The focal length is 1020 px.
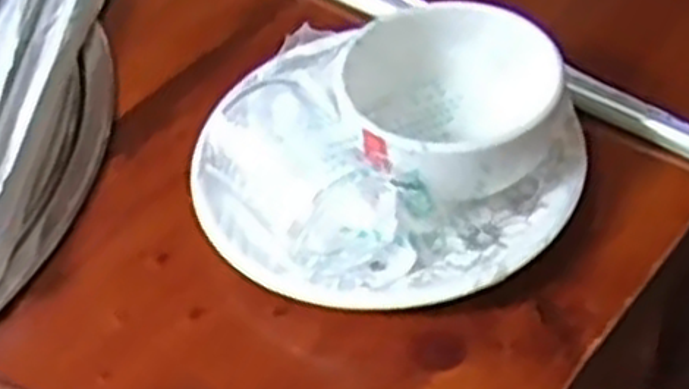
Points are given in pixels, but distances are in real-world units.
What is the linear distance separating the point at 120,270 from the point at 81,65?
0.434ft

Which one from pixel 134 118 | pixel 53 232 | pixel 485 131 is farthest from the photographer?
pixel 134 118

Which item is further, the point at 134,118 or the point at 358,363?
the point at 134,118

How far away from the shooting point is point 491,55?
1.379 ft

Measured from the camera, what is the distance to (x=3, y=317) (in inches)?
16.80

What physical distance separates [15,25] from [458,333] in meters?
0.27

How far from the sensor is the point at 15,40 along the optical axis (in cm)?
49.8

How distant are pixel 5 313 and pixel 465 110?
0.21 m

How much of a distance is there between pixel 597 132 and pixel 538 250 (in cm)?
9.4

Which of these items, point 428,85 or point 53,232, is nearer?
point 428,85

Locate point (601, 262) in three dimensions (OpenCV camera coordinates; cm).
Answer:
(10.4, 2.7, 40.6)

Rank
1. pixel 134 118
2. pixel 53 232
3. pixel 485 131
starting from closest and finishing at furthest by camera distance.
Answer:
pixel 485 131, pixel 53 232, pixel 134 118

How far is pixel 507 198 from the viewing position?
42.4cm

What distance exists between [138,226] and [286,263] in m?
0.08

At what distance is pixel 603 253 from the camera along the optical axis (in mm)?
411

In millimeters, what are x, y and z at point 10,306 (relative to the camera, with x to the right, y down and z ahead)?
(-138, 46, 431)

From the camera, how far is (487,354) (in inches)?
15.23

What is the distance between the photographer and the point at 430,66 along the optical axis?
415mm

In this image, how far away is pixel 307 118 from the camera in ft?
1.31

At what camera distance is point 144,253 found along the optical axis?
43.8 cm

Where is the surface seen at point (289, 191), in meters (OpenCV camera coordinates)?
(-0.021, -0.001, 0.390)

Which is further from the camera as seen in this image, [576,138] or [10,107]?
[10,107]

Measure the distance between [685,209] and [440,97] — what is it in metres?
0.13
